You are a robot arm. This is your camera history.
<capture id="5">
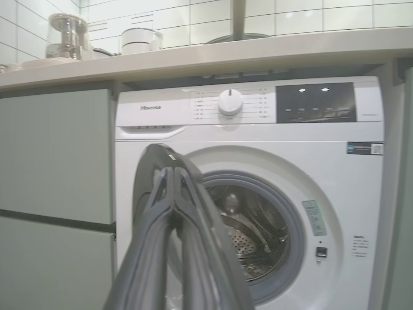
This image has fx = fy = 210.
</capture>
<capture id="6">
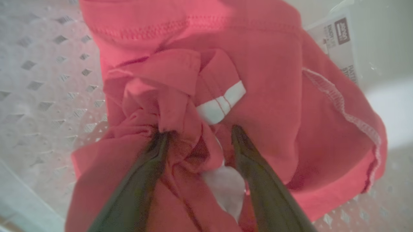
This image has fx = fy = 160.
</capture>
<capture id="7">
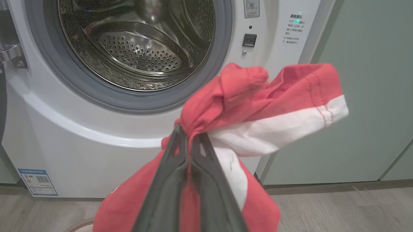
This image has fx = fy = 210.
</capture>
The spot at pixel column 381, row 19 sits 35.7 centimetres from the camera.
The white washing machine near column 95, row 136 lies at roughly 44.4 centimetres from the camera.
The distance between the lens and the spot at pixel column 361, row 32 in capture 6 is 10.6 centimetres.
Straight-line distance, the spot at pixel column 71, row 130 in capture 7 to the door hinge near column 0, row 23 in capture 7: 22.1 centimetres.
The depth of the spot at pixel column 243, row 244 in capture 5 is 53.2 centimetres.
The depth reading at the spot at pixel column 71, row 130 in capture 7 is 41.9 centimetres.
